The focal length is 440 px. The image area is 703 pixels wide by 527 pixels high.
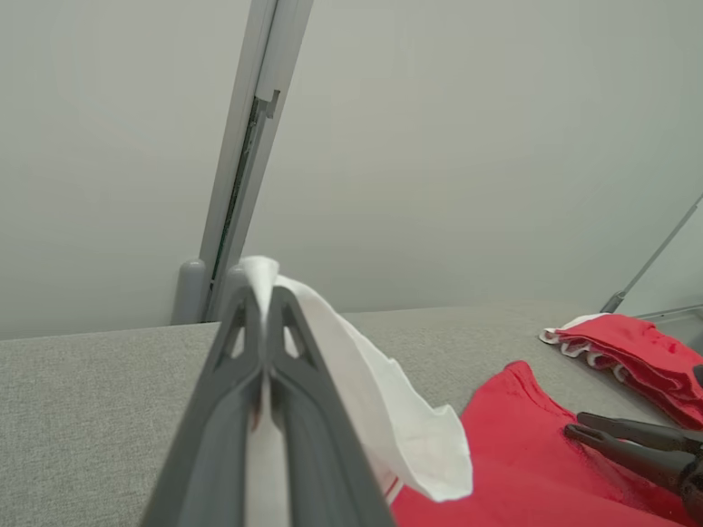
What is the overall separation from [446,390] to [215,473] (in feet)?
1.109

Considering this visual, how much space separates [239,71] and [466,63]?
31.5 centimetres

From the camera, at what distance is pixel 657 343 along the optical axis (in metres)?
0.524

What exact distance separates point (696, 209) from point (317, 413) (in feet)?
4.189

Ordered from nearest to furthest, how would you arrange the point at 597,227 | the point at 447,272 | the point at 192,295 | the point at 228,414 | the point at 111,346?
the point at 228,414
the point at 111,346
the point at 192,295
the point at 447,272
the point at 597,227

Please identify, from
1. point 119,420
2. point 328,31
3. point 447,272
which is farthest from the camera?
point 447,272

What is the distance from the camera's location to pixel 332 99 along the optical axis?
22.49 inches

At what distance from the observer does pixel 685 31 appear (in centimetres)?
78.6

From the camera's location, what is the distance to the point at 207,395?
70 millimetres

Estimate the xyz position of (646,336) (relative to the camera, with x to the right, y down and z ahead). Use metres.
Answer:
(0.319, 0.081, 0.537)

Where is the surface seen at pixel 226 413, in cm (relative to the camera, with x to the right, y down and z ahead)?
(-1.9, 2.3, 6.7)

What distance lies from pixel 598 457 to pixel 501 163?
0.518m

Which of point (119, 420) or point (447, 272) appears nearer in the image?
point (119, 420)

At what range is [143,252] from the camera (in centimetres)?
56.5

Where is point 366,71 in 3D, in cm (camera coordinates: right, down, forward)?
(1.7, -24.2, 57.2)

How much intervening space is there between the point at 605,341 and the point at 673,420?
0.297 ft

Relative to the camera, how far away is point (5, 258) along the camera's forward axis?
1.562 ft

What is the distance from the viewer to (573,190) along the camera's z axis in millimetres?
905

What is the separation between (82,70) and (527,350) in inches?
21.39

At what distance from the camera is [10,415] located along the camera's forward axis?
218mm

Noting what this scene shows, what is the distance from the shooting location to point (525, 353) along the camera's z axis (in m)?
0.486

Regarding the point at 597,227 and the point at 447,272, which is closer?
the point at 447,272

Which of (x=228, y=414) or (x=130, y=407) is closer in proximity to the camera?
(x=228, y=414)
